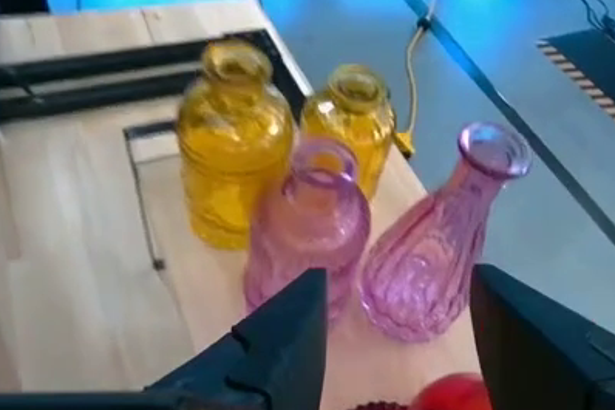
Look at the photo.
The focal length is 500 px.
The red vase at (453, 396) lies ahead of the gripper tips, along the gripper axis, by 10.3 centimetres.
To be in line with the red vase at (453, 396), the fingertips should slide 3.8 centimetres to the right.
